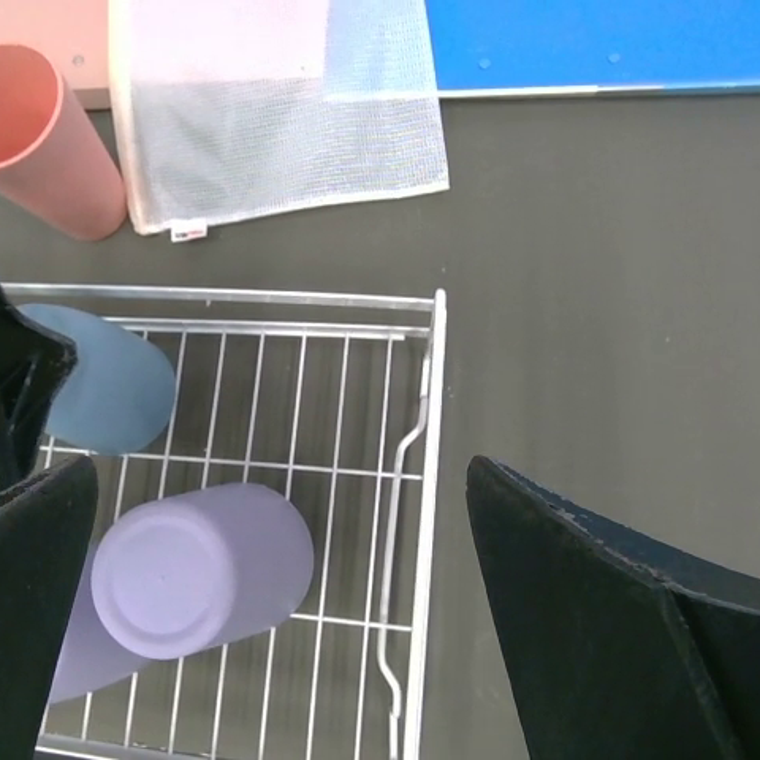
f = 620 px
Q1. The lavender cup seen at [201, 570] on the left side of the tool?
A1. yes

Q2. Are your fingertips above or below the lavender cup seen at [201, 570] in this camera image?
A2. above

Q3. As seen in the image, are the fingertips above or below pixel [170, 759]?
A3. above

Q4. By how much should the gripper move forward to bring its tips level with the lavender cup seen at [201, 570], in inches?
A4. approx. 0.7 inches

